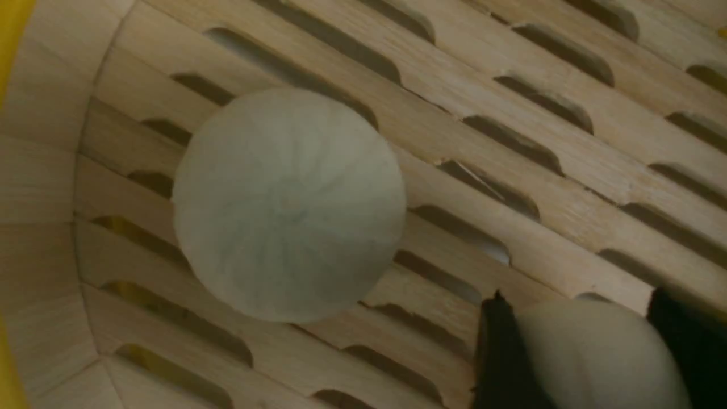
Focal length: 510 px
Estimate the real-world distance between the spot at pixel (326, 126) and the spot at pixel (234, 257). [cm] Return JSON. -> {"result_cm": 3.7}
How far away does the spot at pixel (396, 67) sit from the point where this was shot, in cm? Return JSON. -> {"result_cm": 14.2}
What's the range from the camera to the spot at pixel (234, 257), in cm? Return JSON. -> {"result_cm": 11.9}
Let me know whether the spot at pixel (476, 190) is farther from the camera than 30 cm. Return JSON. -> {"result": false}
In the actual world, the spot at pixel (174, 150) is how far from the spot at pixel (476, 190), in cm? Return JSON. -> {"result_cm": 8.1}
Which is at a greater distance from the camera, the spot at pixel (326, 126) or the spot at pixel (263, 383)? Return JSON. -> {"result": "spot at pixel (263, 383)"}
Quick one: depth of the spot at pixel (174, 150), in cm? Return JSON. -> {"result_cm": 13.6}
